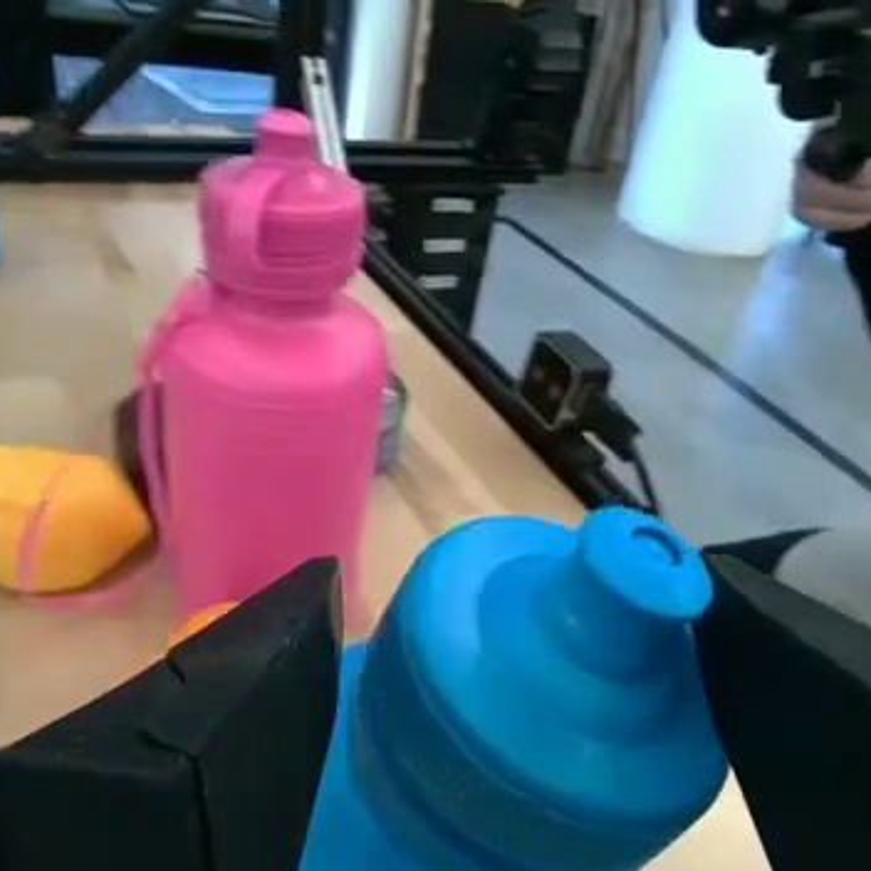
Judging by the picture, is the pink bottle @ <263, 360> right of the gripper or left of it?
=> left
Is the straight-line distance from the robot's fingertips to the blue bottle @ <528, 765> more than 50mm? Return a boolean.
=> false
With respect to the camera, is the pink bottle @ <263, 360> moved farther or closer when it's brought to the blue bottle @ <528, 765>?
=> closer
